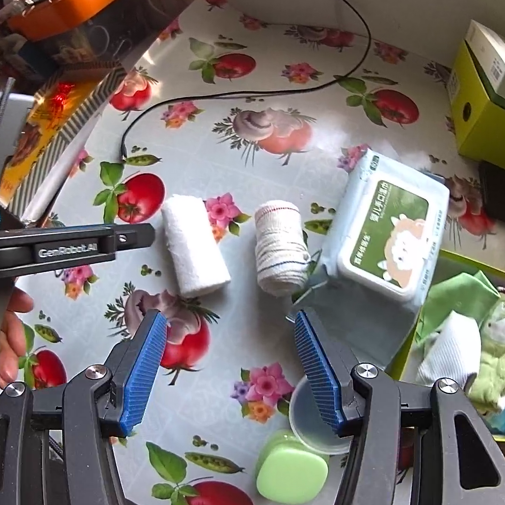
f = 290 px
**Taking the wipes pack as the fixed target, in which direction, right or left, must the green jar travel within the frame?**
right

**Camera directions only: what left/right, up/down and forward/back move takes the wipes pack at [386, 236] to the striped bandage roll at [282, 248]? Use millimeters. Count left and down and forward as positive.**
+73, +9, +39

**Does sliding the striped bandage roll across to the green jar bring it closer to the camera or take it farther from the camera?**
closer

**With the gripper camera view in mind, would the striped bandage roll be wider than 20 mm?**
Yep

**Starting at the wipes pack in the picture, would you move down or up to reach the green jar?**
down

